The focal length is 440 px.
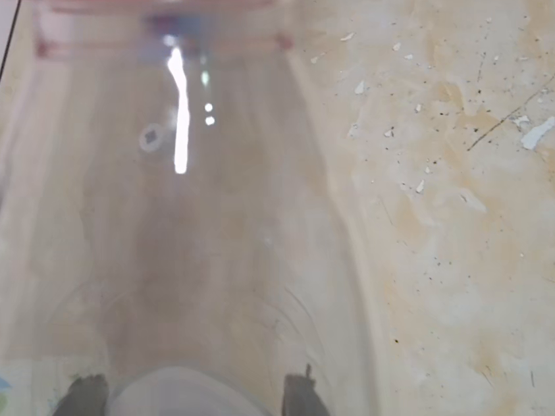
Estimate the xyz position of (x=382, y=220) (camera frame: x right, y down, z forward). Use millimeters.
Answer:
(63, 6, 308)

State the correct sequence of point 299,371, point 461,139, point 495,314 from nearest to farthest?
point 299,371
point 495,314
point 461,139

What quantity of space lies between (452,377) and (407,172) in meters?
0.11

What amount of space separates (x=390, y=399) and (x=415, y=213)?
10.4 centimetres

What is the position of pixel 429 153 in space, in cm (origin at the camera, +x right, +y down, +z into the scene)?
(9.2, -3.5, 30.5)

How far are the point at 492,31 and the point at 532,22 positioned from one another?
20mm

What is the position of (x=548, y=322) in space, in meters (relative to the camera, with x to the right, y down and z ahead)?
(0.134, 0.053, 0.271)

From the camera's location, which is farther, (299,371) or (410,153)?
(410,153)

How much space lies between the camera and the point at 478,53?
1.000 ft

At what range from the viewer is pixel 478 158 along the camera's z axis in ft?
0.97

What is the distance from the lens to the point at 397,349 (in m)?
0.29

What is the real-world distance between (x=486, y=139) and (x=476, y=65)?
0.05 meters

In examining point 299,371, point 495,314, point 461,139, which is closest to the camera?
point 299,371

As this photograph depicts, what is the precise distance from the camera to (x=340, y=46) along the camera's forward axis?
341mm

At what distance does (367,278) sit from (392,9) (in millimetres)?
179

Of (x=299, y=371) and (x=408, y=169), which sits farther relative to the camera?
(x=408, y=169)

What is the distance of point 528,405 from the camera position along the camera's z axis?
268 mm

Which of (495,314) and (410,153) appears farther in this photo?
(410,153)

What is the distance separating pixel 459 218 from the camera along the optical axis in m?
0.29

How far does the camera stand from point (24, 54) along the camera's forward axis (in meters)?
0.51

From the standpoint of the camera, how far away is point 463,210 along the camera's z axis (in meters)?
0.29

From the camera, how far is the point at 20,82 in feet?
1.64
